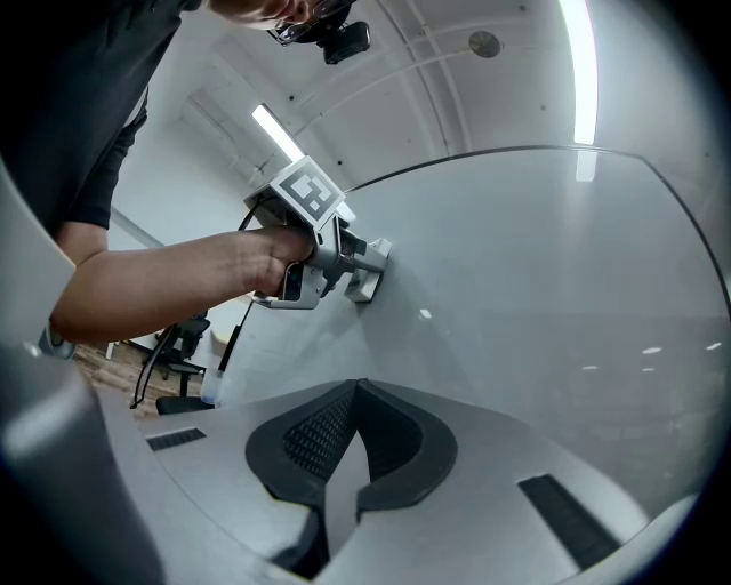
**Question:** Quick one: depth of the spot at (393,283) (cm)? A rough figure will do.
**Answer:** About 29 centimeters

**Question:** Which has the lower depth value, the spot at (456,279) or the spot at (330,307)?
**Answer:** The spot at (456,279)

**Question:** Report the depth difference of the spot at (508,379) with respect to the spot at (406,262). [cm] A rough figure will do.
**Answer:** About -16 centimeters

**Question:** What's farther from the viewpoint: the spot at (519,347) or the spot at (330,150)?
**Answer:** The spot at (330,150)

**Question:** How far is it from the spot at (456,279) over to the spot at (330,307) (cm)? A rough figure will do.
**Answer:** About 24 centimeters

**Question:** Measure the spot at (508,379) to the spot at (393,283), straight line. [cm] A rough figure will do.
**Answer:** About 21 centimeters

